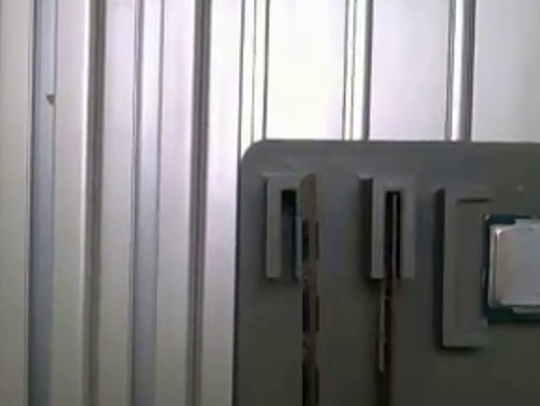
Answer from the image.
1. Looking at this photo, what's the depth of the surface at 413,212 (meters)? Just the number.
0.256
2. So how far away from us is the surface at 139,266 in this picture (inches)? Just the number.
10.9
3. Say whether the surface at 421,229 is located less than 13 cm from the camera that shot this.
Nope.
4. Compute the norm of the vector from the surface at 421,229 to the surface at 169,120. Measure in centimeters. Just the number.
10.2
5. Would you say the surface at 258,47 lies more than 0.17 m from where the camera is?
Yep.
